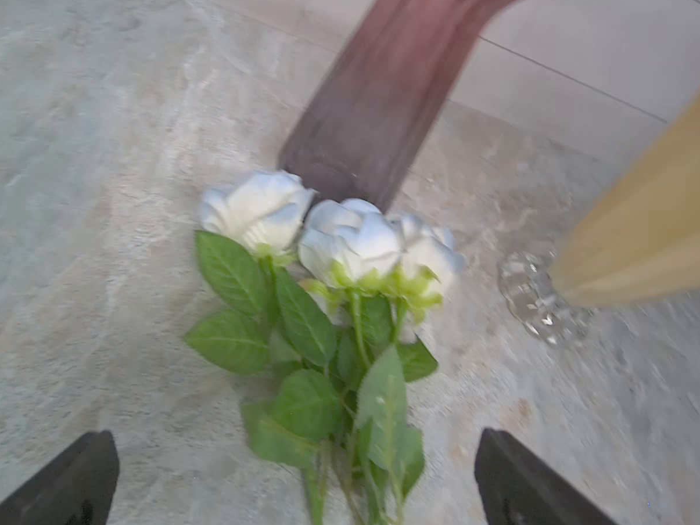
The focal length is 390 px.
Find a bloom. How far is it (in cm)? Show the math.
Location: (253, 211)
Edges: (219, 188), (300, 227)
Apparent span = sqrt((300 - 219)^2 + (227 - 188)^2) = 90 px
Physical span: about 5.7 cm
Distance = focal length * physical span / apparent span = 390 * 5.7 / 90 = 24.7 cm
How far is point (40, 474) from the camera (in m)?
0.075
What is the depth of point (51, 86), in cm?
31.1
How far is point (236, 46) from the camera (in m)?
0.424
